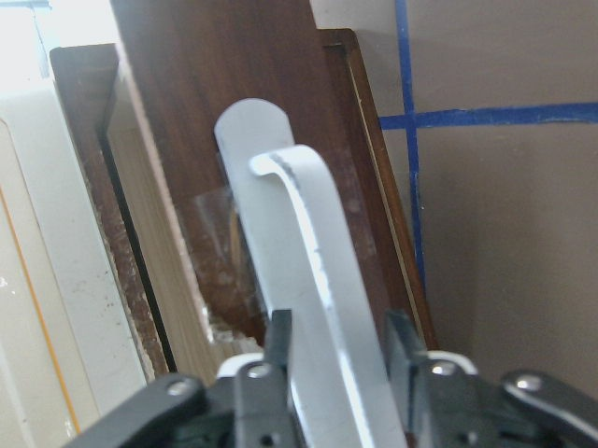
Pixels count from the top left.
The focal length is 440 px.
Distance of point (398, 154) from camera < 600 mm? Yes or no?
yes
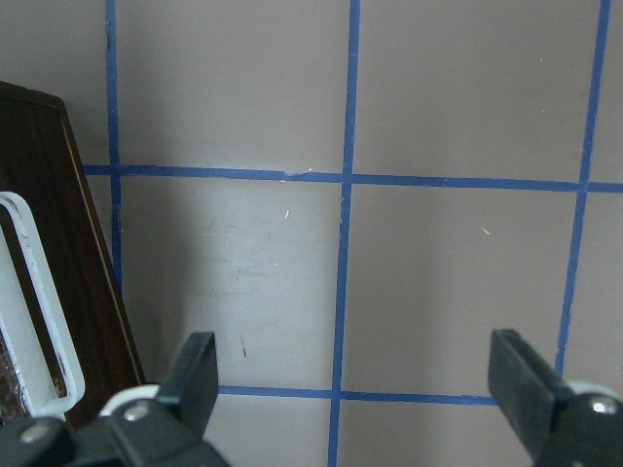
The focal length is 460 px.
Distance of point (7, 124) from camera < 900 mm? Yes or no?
yes
